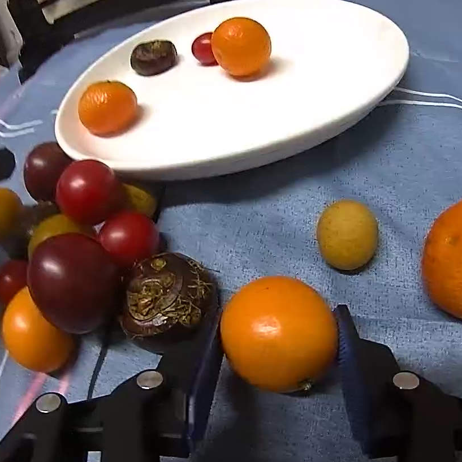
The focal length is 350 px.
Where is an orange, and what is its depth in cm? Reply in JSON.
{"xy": [279, 333], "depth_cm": 9.7}
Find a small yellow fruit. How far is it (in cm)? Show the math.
Position in the image: (345, 232)
Opposite edges: (347, 199), (347, 271)
Apparent size = 271 - 199 = 72 px
Real size ≈ 2.8 cm
Depth = focal length · real size / apparent size = 350 · 2.8 / 72 = 13.6 cm
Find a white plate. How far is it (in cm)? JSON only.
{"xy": [333, 91], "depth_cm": 21.0}
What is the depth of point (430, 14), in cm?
30.3
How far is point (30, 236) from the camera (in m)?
0.154
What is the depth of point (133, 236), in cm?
14.2
